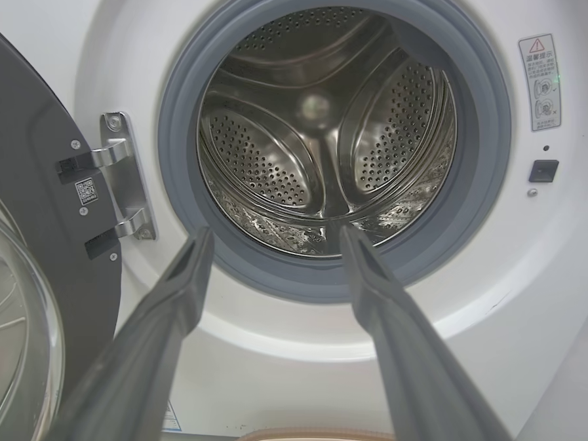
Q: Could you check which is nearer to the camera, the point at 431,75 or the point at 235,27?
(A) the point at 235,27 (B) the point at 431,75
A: (A) the point at 235,27
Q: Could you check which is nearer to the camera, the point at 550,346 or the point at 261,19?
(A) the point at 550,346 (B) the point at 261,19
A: (B) the point at 261,19
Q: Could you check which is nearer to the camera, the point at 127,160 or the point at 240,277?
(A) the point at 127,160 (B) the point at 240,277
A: (A) the point at 127,160
